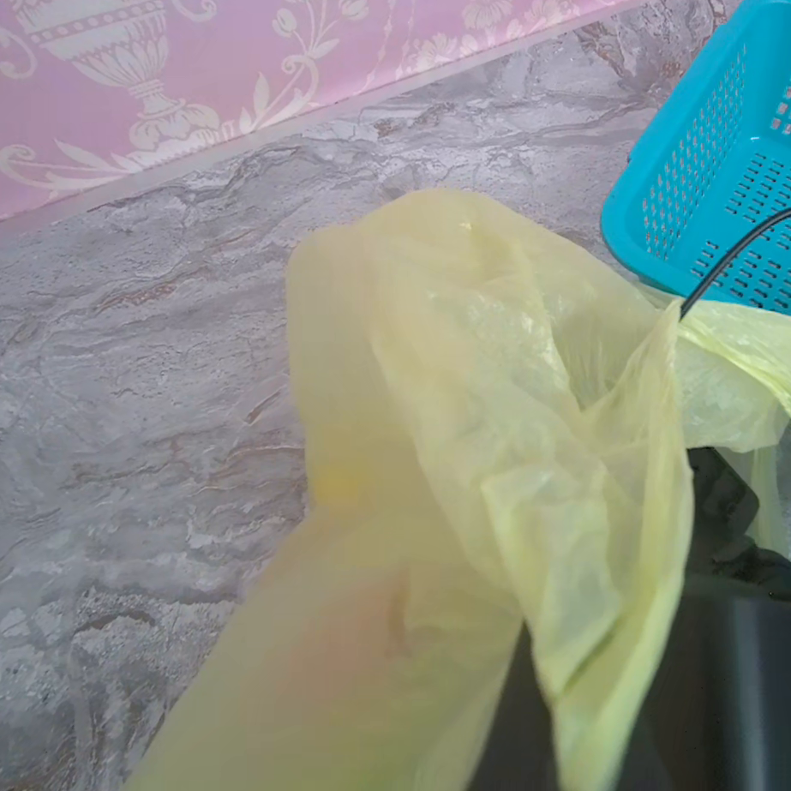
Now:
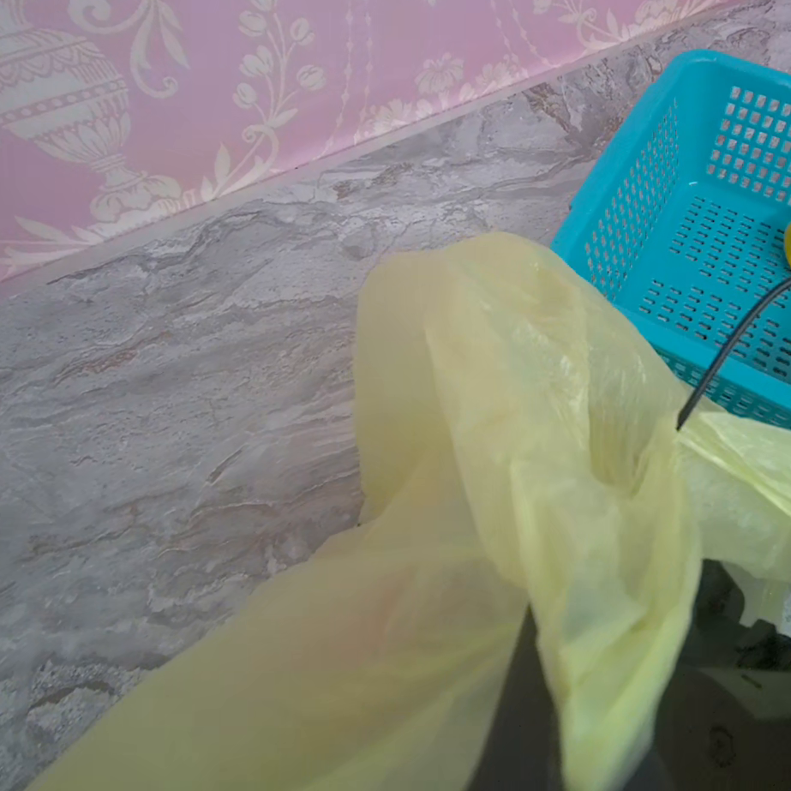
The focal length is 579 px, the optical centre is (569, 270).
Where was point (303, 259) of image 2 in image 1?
[343, 199]
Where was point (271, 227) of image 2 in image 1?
[310, 164]
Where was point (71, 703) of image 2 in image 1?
[114, 630]
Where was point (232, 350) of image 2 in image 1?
[270, 290]
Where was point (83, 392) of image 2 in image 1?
[123, 324]
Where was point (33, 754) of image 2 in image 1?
[79, 676]
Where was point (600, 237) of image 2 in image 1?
[657, 193]
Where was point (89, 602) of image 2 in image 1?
[130, 533]
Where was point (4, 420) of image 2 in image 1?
[47, 347]
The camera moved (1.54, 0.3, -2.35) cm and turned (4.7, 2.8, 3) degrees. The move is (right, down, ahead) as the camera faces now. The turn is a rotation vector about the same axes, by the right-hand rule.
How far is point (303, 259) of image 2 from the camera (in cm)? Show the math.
Match in image 1: (343, 199)
Lens distortion: small
Corrected for the turn = (343, 199) rotated by (-4.7, -2.8, -3) degrees = (309, 259)
Disparity in x = 309 - 303 = 6 px, too small to triangulate
Depth: about 46.6 cm
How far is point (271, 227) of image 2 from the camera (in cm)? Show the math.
Match in image 1: (310, 164)
Lens distortion: small
Corrected for the turn = (310, 164) rotated by (-4.7, -2.8, -3) degrees = (274, 225)
Disparity in x = 274 - 271 = 3 px, too small to triangulate
Depth: about 48.3 cm
